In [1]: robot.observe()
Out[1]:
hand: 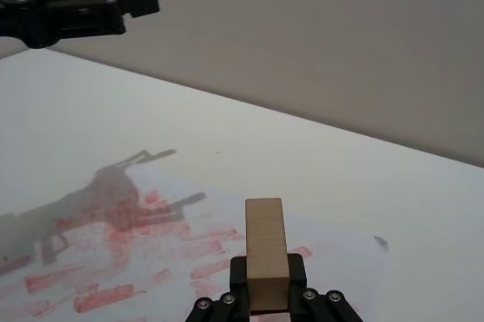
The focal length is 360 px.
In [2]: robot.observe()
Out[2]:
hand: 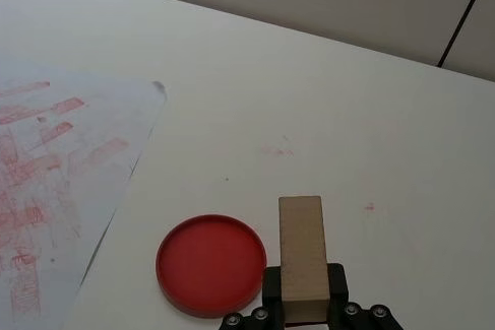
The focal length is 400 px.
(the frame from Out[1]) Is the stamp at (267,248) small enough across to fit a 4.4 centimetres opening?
Yes.

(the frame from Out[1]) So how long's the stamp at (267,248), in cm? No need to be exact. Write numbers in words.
Five centimetres.

